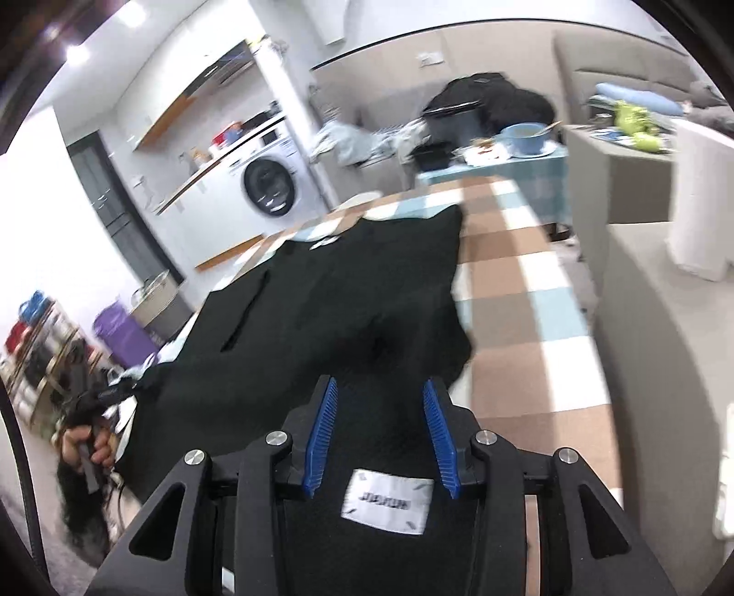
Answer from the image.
Which has the larger distance to the camera, point (499, 456) or point (341, 125)? -> point (341, 125)
What's the distance from my viewpoint to point (336, 133) (inches)? -> about 54.9 inches
Which is nearer in depth, point (171, 312) or point (457, 484)? -> point (457, 484)
please estimate depth for point (394, 354)
In inches, please. -> about 9.4 inches
What's the distance from my viewpoint to point (545, 108) (inches)? -> about 39.7 inches
dist point (457, 484) to point (394, 354) (inches)? -> about 7.0 inches
